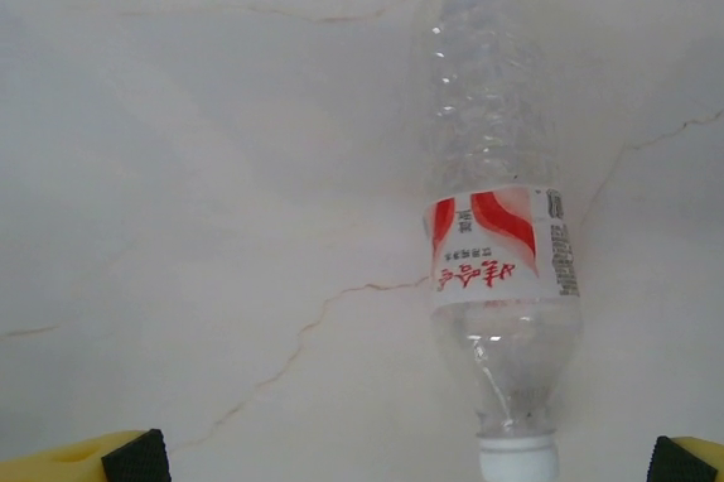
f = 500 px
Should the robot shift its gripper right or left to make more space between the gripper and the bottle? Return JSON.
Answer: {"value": "left"}
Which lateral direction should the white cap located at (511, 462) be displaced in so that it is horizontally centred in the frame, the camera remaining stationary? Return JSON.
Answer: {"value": "left"}
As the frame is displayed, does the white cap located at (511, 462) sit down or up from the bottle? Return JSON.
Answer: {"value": "down"}
